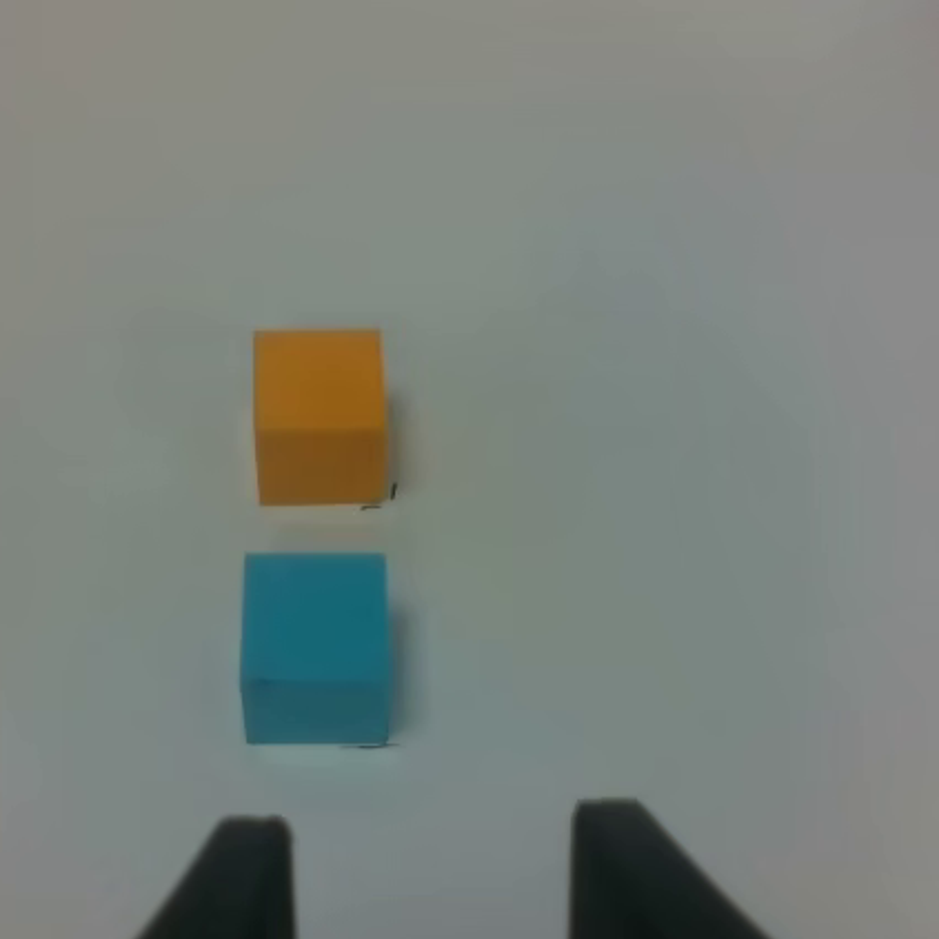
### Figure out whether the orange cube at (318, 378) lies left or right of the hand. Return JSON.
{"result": "left"}

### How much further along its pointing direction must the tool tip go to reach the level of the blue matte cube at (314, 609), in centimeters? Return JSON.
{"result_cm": 23.6}

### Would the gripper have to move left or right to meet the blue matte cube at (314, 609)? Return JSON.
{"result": "left"}

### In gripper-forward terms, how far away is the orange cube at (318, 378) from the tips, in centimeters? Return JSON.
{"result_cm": 30.7}

